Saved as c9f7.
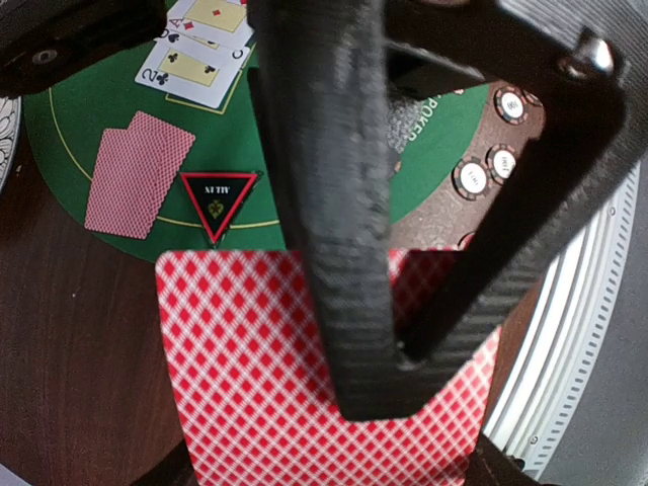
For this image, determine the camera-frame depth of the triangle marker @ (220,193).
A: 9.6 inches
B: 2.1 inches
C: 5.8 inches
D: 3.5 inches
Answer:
A
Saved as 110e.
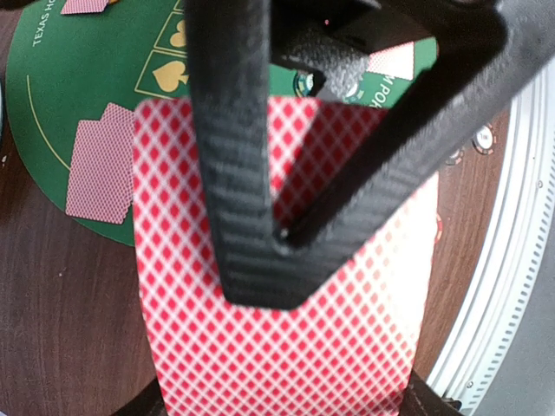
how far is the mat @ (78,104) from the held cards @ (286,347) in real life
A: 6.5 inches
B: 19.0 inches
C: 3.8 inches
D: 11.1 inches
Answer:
D
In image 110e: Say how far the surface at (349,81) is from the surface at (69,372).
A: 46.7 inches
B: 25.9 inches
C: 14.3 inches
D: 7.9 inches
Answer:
C
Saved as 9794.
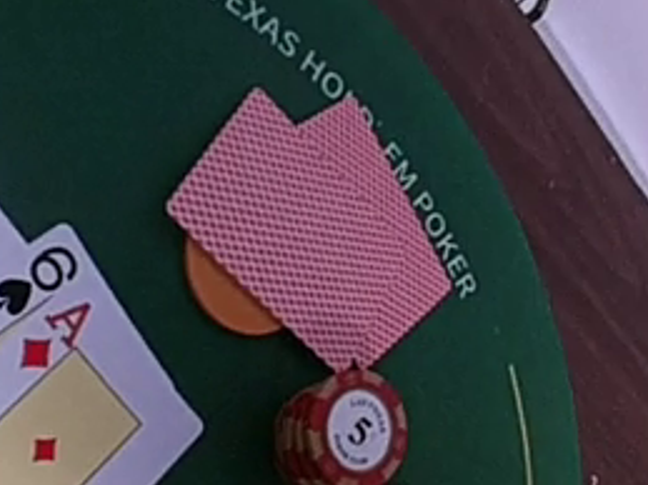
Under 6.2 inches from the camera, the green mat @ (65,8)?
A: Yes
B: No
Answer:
B
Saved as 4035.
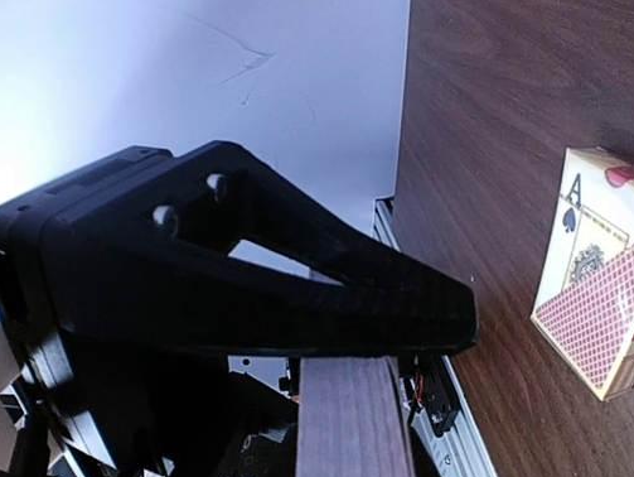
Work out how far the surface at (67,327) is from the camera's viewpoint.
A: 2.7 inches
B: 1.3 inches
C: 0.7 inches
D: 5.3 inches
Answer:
A
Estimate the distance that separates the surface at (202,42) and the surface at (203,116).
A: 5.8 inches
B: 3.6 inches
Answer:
B
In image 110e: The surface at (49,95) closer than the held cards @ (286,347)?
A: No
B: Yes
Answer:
A
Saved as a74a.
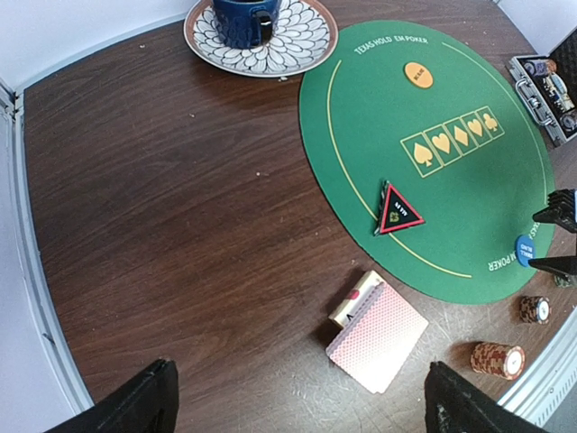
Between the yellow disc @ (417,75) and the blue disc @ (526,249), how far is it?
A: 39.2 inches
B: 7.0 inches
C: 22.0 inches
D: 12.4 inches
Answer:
D
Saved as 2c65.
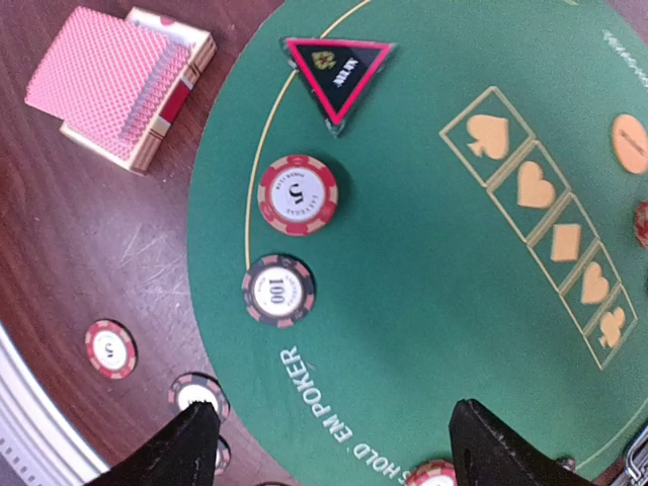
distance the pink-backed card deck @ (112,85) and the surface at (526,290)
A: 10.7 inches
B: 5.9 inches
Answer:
A
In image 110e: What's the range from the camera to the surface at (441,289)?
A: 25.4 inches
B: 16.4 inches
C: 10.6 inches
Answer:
C
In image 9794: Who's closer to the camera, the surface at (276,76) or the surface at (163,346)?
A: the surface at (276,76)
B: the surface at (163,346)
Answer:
B
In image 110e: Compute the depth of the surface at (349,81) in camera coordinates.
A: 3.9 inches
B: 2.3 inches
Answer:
A
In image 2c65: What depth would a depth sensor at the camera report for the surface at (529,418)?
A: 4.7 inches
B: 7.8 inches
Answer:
B
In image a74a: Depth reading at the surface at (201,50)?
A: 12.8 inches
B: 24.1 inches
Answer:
A
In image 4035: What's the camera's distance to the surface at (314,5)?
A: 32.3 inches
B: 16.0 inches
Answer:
B
